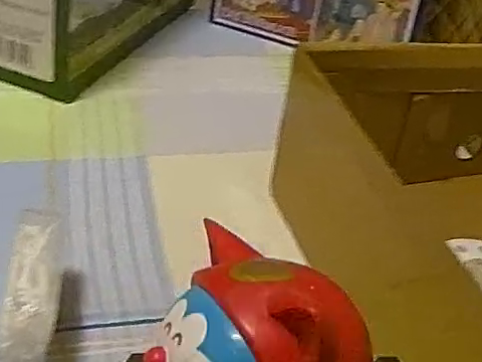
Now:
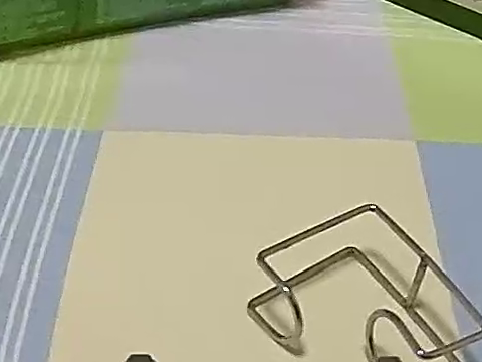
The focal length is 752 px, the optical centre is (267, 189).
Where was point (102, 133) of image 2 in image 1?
out of view
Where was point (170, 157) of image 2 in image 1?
out of view
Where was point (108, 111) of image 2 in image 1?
out of view
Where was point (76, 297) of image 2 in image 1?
out of view
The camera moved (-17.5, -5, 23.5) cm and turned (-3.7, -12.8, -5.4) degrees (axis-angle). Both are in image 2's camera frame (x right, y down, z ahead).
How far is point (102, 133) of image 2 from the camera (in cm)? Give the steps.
In image 1: out of view, so can't triangulate
Depth ≈ 33.5 cm
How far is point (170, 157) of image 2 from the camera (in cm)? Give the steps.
In image 1: out of view, so can't triangulate
Depth ≈ 32.9 cm
